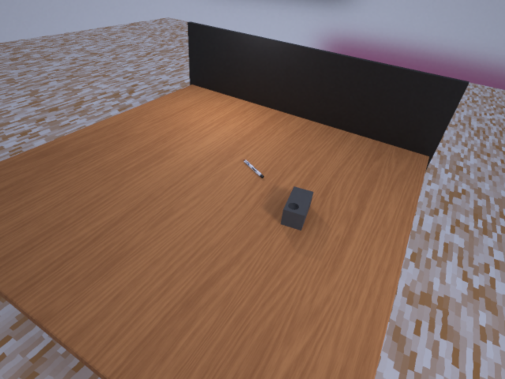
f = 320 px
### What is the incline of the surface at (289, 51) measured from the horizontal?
90°

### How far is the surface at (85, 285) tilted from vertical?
90°

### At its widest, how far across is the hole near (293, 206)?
2.5 cm

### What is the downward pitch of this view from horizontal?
37°

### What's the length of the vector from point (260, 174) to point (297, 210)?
20.7 cm

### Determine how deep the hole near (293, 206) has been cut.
0.9 cm

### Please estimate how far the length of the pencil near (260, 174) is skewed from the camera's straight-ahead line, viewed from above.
37°

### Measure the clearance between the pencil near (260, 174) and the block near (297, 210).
11.5 cm

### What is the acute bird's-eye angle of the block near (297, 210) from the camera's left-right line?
70°

